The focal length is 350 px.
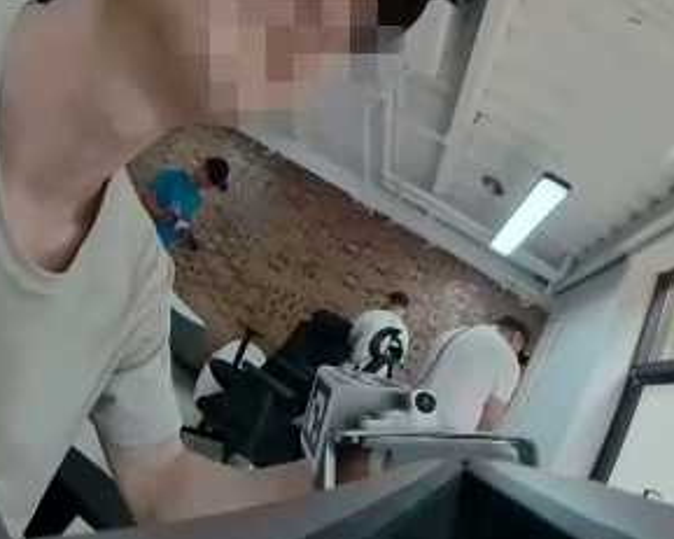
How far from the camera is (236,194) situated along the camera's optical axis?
4192 mm

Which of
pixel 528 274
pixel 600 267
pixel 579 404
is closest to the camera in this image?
pixel 579 404

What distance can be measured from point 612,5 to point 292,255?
3.420m

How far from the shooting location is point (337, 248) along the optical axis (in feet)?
12.535

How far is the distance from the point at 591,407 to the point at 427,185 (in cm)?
252.9

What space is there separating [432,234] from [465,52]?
2007 mm

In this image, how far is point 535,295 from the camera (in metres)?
3.217

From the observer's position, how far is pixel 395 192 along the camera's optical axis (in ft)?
12.148

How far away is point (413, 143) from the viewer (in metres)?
3.014

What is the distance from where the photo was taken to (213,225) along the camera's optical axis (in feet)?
13.525

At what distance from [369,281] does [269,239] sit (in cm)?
119.6

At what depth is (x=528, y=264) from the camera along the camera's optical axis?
3.123 m

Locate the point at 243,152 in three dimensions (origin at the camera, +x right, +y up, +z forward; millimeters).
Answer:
(-1157, 1388, 4348)

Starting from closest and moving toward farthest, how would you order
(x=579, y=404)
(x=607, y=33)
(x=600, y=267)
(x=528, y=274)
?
(x=607, y=33) → (x=579, y=404) → (x=600, y=267) → (x=528, y=274)

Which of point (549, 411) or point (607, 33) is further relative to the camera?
point (549, 411)

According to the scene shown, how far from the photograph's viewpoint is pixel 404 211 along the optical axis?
148.58 inches

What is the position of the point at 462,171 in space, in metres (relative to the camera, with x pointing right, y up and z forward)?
(1.074, 0.892, 2.937)

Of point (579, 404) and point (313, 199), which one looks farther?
point (313, 199)

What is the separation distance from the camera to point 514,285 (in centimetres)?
331.6

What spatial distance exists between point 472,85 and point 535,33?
19.94 inches

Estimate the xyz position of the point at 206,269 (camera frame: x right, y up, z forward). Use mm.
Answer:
(-1430, 8, 3994)

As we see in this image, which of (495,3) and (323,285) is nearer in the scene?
(495,3)

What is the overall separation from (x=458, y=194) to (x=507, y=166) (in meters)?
0.782
